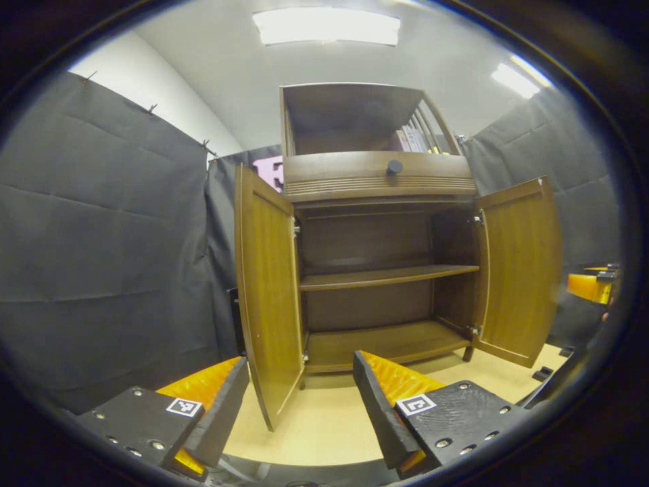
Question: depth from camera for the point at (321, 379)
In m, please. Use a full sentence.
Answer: From where the picture was taken, the point at (321, 379) is about 0.469m away.

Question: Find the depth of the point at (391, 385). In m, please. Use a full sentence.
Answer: The estimated depth of the point at (391, 385) from the camera is 0.090m.

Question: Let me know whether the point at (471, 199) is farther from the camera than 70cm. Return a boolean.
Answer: False

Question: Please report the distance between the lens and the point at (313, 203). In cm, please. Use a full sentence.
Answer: In this image, the depth of the point at (313, 203) is roughly 45.3cm.

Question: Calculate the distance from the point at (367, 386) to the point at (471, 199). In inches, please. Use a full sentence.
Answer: The segment joining the point at (367, 386) and the point at (471, 199) has a length of 23.4in.

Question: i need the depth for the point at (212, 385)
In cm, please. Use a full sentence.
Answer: From where the picture was taken, the point at (212, 385) is about 8.4cm away.

